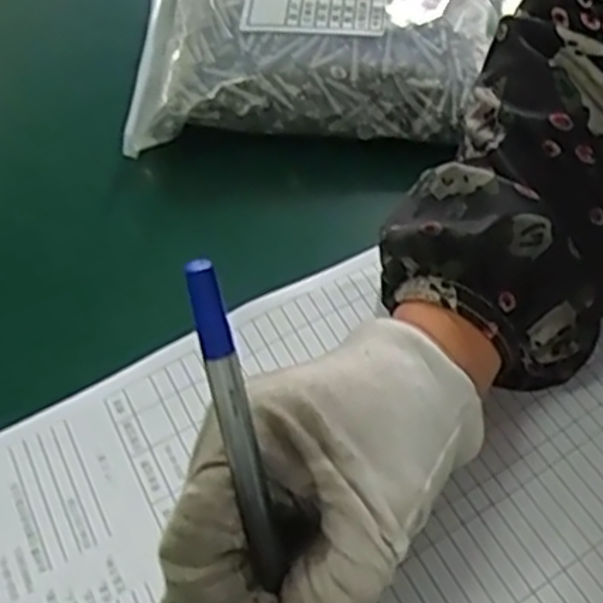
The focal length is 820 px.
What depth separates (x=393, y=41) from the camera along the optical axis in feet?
1.230

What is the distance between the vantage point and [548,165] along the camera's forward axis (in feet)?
0.896

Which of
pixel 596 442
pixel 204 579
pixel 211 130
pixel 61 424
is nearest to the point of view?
pixel 204 579

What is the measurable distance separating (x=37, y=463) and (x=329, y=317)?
118 millimetres

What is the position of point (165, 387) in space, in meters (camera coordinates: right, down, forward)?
(-0.051, 0.032, 0.327)

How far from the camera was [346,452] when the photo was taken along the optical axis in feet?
0.763

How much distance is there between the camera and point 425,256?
27.6 centimetres

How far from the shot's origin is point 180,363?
1.086 ft

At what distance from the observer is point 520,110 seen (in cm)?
27.8

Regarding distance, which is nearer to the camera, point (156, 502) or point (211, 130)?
point (156, 502)

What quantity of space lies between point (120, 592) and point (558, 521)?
145 millimetres

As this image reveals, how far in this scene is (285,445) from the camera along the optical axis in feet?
0.761

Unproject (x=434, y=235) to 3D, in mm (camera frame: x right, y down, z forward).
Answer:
(45, -22, 273)

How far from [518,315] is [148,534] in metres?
0.145

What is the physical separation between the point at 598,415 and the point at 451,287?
8.3 cm

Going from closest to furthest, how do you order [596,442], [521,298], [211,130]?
1. [521,298]
2. [596,442]
3. [211,130]

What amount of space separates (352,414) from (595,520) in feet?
0.335

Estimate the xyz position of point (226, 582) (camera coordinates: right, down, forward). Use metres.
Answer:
(-0.018, 0.072, 0.226)

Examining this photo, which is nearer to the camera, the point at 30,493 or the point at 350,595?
the point at 350,595

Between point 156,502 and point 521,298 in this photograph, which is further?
point 156,502

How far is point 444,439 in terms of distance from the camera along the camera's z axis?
0.249 metres

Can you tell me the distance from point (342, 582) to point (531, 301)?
10.5 cm

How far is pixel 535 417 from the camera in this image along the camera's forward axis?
0.302 meters
